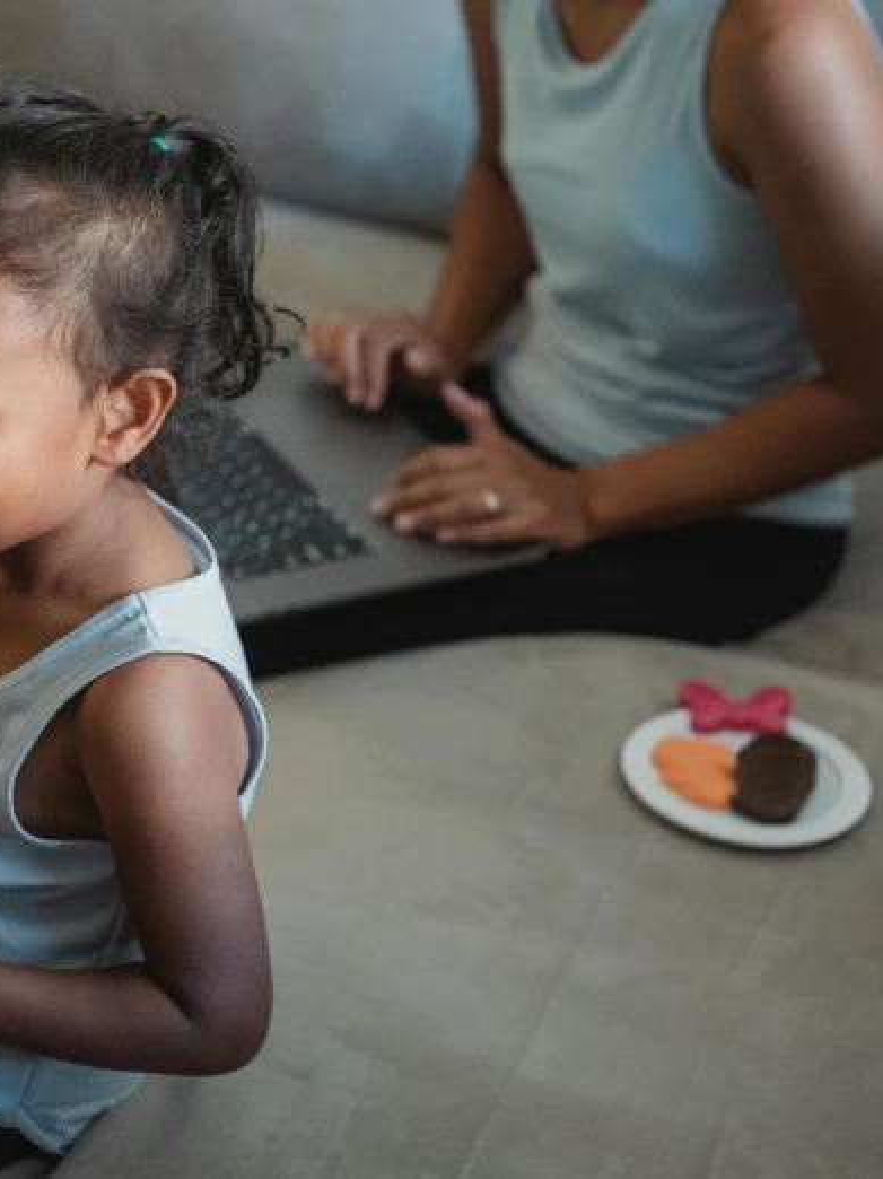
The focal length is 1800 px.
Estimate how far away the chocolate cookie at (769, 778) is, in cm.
105.8
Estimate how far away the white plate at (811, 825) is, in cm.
106.0
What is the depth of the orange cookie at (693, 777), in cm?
107.5
